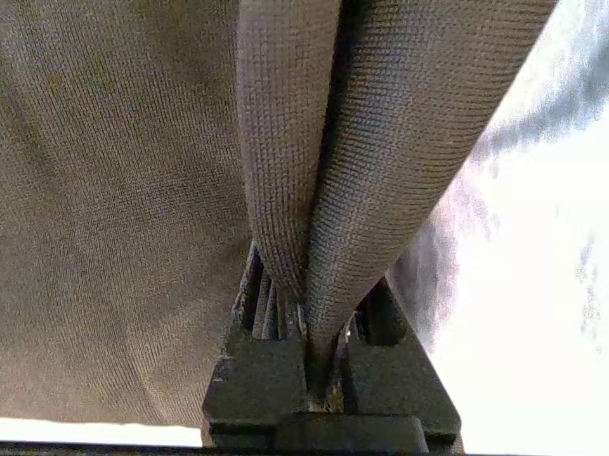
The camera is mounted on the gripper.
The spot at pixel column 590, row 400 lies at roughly 7 inches from the camera.
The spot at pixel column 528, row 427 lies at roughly 7 inches from the camera.
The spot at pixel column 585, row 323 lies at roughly 6 inches from the camera.
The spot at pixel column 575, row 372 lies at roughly 6 inches from the camera.
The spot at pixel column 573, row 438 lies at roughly 7 inches from the camera.
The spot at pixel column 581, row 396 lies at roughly 7 inches from the camera.
